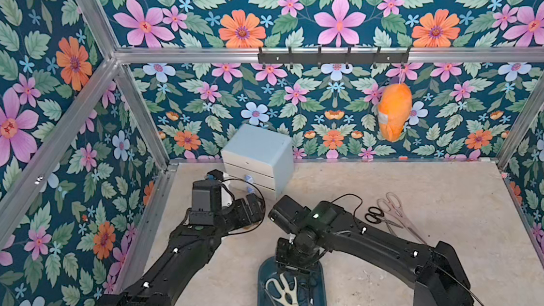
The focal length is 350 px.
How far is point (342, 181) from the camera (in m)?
1.174
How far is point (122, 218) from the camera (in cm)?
104.1
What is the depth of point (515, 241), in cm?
104.2
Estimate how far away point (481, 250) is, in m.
1.013
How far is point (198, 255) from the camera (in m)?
0.610
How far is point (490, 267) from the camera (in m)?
0.978
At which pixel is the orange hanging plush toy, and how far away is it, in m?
(395, 112), 0.988 m
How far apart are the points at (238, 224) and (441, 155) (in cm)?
80.1
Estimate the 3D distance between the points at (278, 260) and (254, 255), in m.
0.234
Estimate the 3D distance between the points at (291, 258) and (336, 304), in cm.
22.6
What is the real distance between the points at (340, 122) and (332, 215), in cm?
55.7
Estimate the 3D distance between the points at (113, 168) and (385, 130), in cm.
78.6
